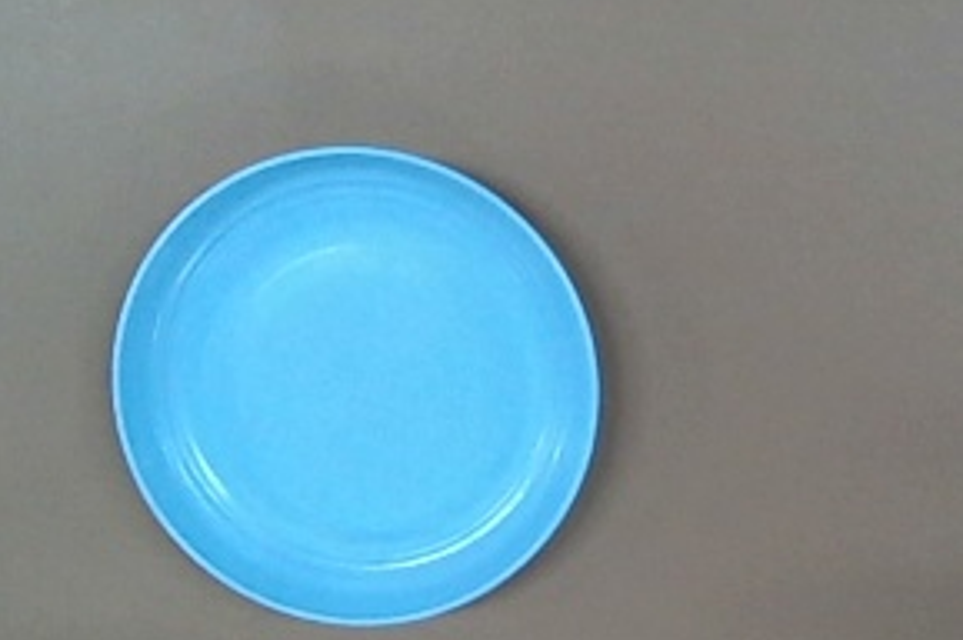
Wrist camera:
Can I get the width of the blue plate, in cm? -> 20.0
